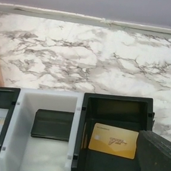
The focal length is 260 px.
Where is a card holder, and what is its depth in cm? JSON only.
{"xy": [43, 159], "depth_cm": 49.1}
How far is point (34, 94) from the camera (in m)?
0.484
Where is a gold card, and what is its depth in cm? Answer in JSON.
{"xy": [112, 140], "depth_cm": 48.9}
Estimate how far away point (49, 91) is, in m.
0.480
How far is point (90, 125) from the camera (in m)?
0.493
